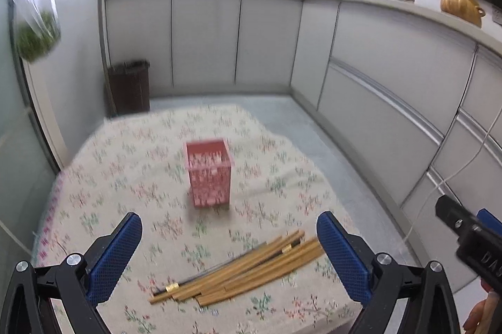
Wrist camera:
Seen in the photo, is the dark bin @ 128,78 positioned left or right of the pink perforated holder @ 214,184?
left
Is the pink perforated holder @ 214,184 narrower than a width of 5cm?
No.
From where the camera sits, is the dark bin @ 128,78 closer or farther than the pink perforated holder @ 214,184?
farther
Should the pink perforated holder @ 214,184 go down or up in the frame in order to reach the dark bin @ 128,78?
up
